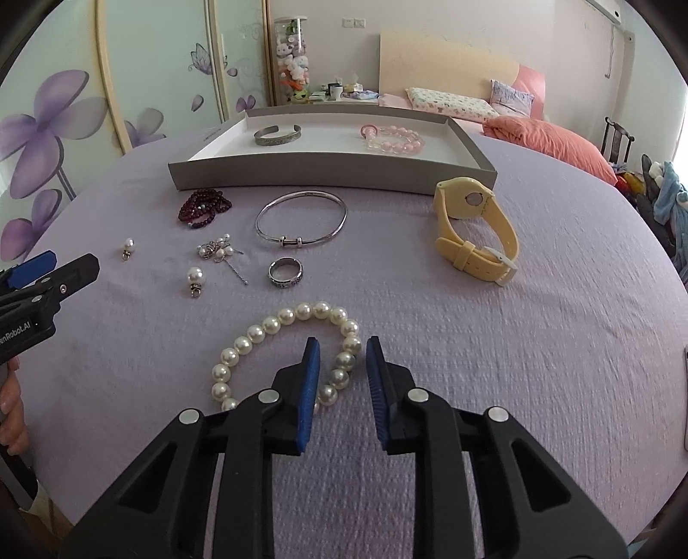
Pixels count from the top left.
The camera is separated from pixel column 491, row 254 by 5.7 inches.
The camera is separated from pixel column 367, row 246 by 7.0 inches.
The camera is separated from pixel column 187, row 258 by 6.8 inches.
The camera is separated from pixel column 562, row 287 by 6.0 inches.
The camera is separated from pixel column 225, row 259 by 6.8 inches.
The camera is separated from pixel column 432, row 254 by 6.8 inches.
